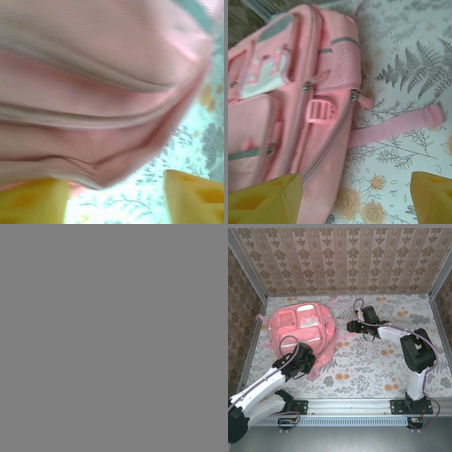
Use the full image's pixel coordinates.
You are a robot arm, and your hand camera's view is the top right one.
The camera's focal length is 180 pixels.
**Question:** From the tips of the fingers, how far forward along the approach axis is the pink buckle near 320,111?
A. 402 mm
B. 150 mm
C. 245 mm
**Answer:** B

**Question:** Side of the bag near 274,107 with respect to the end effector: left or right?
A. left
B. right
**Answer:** A

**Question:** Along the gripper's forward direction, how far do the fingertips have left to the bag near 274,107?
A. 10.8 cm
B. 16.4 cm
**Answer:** B

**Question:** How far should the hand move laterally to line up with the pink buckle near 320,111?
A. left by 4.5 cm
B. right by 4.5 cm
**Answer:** A

